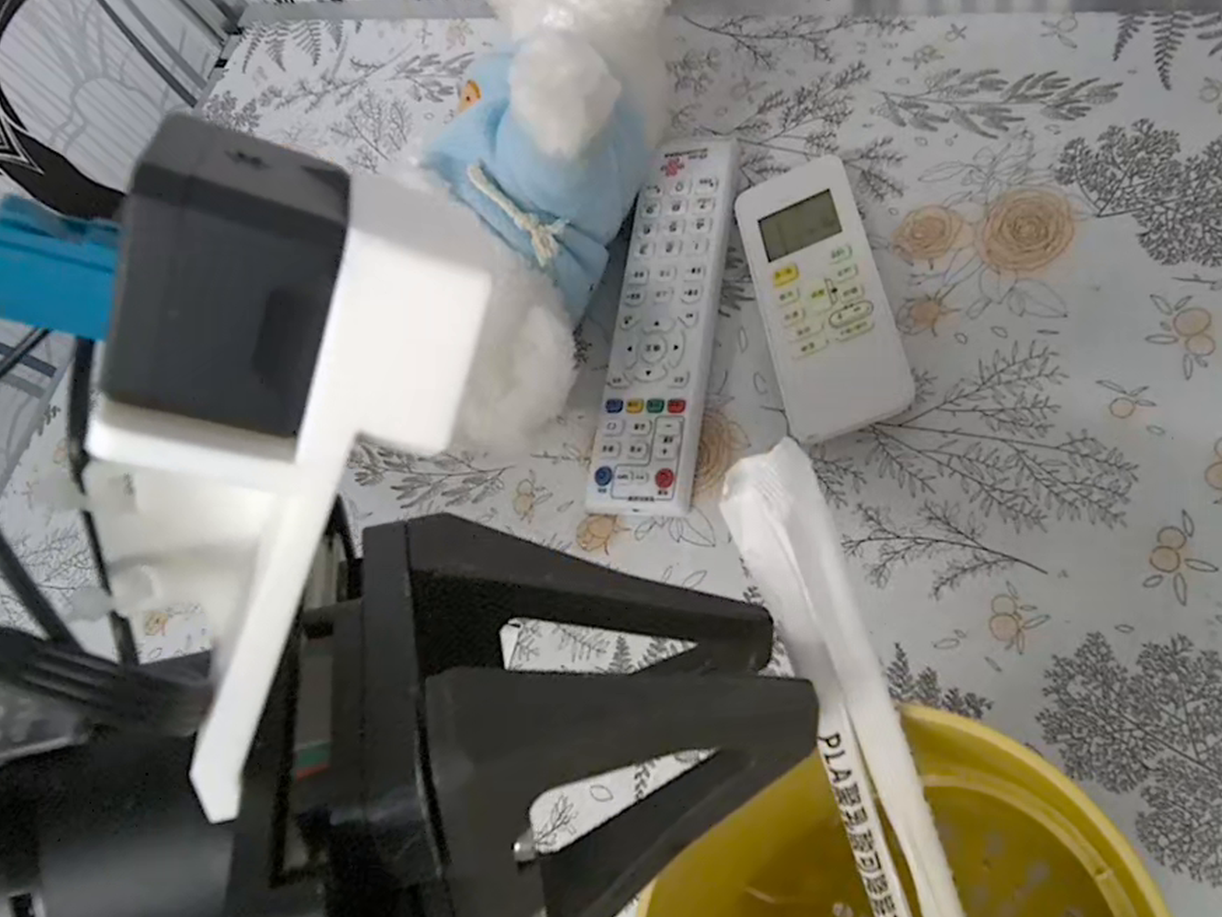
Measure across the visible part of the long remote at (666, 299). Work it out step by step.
Physical size ~ 17.6 cm
Endpoints: (635, 512), (690, 143)
Size in pixels = sqrt((690 - 635)**2 + (512 - 143)**2) = 373 px
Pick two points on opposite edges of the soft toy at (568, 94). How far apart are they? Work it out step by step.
Physical size ~ 9.5 cm
Endpoints: (469, 74), (667, 115)
Size in pixels = sqrt((667 - 469)**2 + (115 - 74)**2) = 202 px
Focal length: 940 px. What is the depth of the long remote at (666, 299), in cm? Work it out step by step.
Depth = focal length * physical size / size in pixels = 940 * 17.6 / 373 = 44.4 cm
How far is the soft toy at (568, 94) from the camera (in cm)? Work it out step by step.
Depth = focal length * physical size / size in pixels = 940 * 9.5 / 202 = 44.2 cm
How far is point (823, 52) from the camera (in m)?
0.485
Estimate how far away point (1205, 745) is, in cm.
31.7
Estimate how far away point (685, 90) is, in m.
0.512
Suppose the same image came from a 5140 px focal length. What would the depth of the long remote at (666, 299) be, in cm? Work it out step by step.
Depth = focal length * physical size / size in pixels = 5140 * 17.6 / 373 = 242.5 cm
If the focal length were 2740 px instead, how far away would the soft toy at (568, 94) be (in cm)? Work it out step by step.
Depth = focal length * physical size / size in pixels = 2740 * 9.5 / 202 = 128.9 cm
